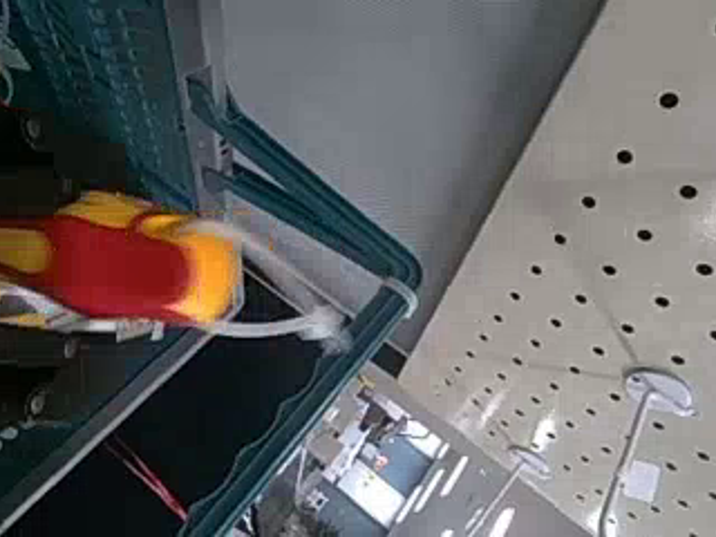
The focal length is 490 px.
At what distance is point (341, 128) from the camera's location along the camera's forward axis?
349 millimetres

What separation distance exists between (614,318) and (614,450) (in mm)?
131

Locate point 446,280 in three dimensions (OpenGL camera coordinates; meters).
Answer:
(0.070, -0.010, -0.384)

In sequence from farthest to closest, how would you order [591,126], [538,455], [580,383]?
[538,455] → [580,383] → [591,126]

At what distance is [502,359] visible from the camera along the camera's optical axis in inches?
13.93

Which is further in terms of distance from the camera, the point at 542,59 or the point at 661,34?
the point at 542,59

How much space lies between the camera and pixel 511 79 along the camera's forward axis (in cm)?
25.0

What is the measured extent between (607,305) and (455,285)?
0.10m

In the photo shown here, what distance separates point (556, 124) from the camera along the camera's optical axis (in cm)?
22.0

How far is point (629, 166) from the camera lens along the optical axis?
21.1 cm

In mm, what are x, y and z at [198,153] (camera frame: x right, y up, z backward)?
(-75, 54, -227)

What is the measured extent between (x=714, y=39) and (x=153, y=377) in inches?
12.53

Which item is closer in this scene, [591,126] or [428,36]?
[591,126]

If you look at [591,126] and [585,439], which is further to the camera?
[585,439]

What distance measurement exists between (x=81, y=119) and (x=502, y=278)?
273 mm

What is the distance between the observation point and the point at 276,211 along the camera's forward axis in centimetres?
22.4

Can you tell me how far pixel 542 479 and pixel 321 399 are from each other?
0.35 metres

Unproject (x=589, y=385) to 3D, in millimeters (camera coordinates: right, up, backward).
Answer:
(150, -76, -314)

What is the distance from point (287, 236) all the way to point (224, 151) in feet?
0.89

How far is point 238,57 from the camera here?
369 mm

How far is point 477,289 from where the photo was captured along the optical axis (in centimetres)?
32.3

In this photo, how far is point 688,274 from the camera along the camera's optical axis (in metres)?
0.23

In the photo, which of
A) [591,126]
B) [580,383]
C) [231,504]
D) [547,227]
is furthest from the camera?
[580,383]
